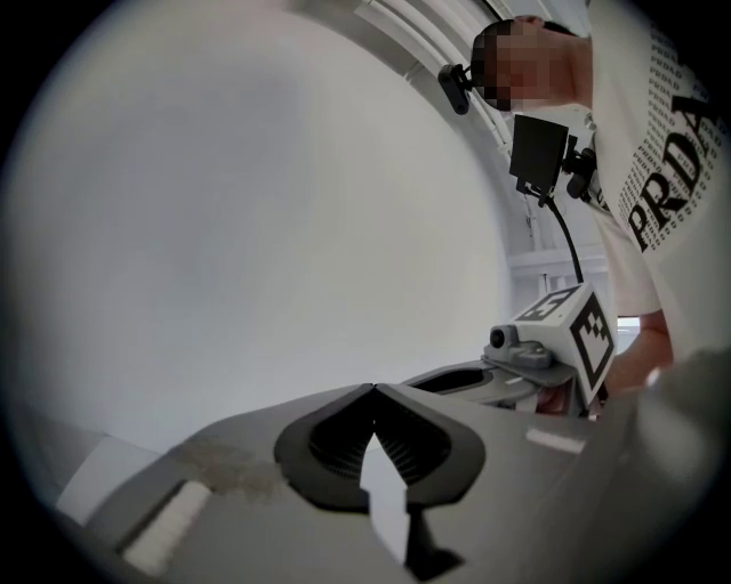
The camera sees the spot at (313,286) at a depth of 13.8 in.
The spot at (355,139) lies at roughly 16.6 in from the camera.
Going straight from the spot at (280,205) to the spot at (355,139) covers 13.4 in.
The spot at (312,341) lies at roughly 13.5 in from the camera.
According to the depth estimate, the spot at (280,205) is 12.3 in from the camera.
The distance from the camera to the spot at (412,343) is 20.4 in.
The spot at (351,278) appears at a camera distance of 15.9 in.
